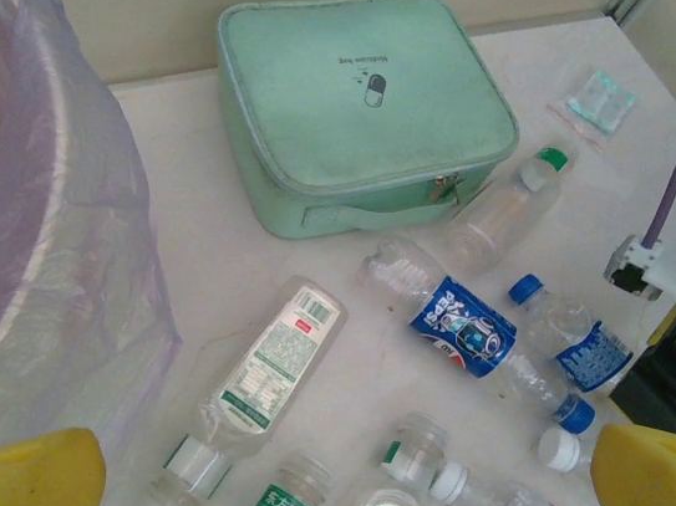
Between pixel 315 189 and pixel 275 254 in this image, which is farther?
pixel 275 254

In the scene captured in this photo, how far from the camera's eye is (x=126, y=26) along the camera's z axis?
487mm

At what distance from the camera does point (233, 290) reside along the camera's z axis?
1.449ft

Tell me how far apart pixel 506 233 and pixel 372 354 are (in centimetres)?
16.9

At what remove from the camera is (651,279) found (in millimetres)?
343

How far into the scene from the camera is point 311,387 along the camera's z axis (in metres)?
0.415

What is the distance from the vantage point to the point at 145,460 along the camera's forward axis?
1.201 ft

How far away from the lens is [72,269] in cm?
12.8

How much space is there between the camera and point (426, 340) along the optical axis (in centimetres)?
45.5

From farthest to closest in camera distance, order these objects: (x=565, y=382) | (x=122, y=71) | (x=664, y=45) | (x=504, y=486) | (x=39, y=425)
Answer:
1. (x=664, y=45)
2. (x=122, y=71)
3. (x=565, y=382)
4. (x=504, y=486)
5. (x=39, y=425)

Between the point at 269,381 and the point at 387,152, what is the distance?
21.9cm

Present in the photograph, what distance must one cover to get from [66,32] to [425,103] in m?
0.360

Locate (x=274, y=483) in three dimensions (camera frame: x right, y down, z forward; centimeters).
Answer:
(-4.6, 16.7, 34.8)

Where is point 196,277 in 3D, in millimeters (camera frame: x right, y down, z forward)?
(-128, 23, 440)

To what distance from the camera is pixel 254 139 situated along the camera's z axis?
16.16 inches

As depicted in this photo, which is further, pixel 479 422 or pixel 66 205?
pixel 479 422

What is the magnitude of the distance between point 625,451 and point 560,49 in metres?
0.726

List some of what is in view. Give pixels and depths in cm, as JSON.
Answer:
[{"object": "pink bag", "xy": [100, 260], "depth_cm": 13.8}]
